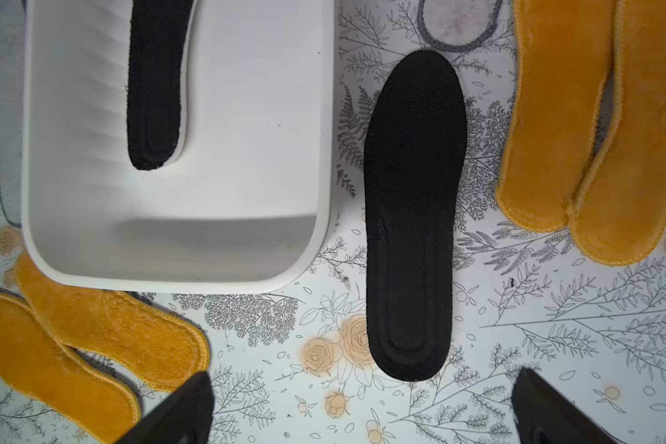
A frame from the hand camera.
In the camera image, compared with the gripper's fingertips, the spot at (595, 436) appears lower.
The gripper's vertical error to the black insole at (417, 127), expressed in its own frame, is 0.038 m up.
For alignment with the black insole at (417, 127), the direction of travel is right.
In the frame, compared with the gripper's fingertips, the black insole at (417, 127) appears higher.
